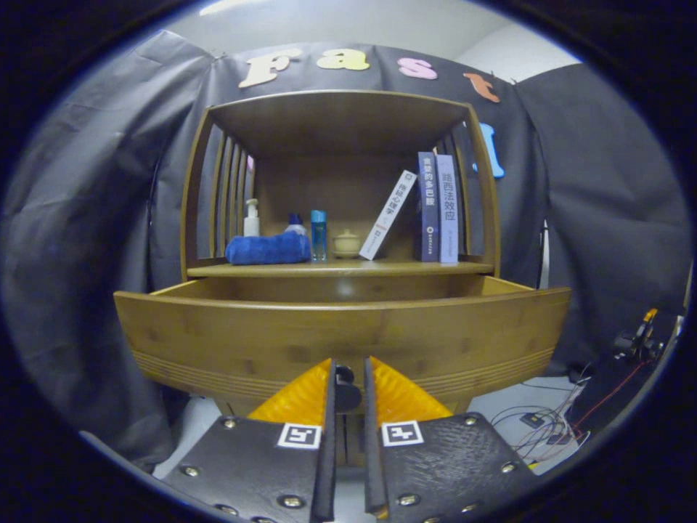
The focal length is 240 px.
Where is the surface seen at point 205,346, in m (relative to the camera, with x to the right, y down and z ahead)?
(-0.133, 0.089, 0.178)

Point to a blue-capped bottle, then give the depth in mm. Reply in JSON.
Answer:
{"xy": [294, 221], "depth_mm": 648}

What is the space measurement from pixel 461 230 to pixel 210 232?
1.769 feet

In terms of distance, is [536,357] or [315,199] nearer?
[536,357]

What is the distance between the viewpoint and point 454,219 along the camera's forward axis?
1.421 ft

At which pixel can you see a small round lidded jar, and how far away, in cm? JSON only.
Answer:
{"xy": [346, 243], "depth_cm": 60.8}

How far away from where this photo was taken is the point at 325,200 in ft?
2.29

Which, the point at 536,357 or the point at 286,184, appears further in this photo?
the point at 286,184

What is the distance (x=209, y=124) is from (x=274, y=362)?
0.51m

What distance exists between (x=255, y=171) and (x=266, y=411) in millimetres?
760

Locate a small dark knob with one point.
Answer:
[346,391]

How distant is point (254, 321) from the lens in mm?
178

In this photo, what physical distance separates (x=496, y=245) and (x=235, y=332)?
413 millimetres

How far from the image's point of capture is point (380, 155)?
69.3cm

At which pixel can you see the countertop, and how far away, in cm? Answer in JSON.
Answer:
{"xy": [389, 269], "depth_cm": 35.9}

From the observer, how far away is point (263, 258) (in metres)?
0.45

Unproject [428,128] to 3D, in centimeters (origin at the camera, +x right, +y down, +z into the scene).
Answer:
(19.6, -38.4, 48.1)

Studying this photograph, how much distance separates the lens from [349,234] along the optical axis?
62.6 centimetres

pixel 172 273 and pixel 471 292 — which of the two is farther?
pixel 172 273

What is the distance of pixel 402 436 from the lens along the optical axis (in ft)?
0.19

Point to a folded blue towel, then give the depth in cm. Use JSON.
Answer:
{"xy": [267, 249], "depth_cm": 44.7}

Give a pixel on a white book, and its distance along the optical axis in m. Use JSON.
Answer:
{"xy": [388, 215], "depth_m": 0.535}

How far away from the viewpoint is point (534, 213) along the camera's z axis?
0.80 metres
